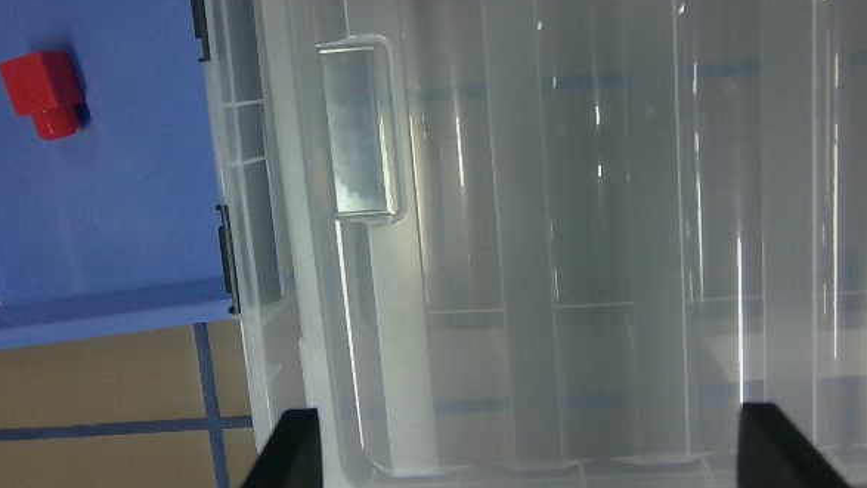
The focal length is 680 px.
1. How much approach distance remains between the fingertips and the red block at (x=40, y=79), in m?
0.306
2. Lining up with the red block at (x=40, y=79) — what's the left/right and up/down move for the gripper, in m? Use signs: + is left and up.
[0.303, 0.087]
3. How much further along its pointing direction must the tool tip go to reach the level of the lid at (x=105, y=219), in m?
0.336
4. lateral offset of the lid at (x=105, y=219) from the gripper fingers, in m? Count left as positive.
0.282
